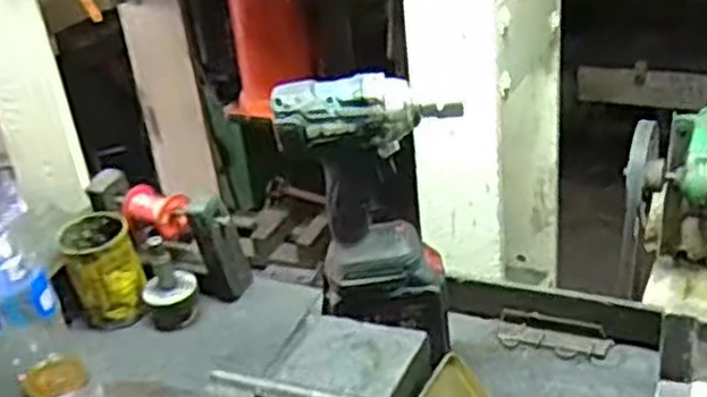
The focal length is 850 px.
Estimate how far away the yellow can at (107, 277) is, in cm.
97.6
